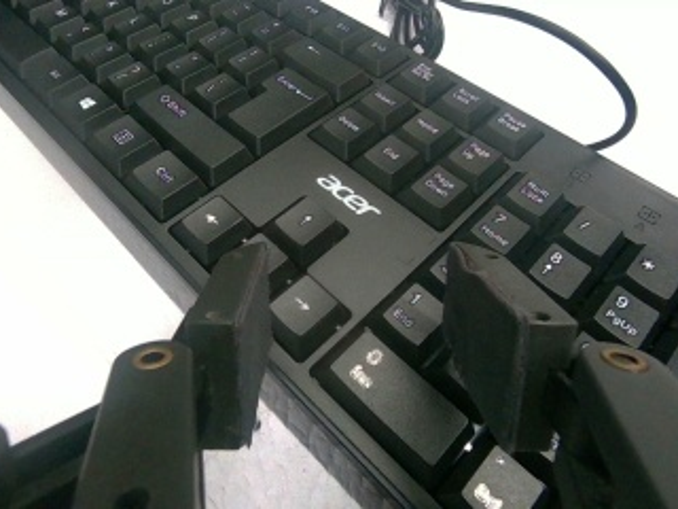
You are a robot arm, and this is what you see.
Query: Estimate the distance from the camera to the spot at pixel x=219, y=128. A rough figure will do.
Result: Roughly 15cm.
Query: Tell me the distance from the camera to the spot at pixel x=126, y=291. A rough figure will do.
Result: The spot at pixel x=126, y=291 sits about 14cm away.
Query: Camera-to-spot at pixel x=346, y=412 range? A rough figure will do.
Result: Looks like 11cm.
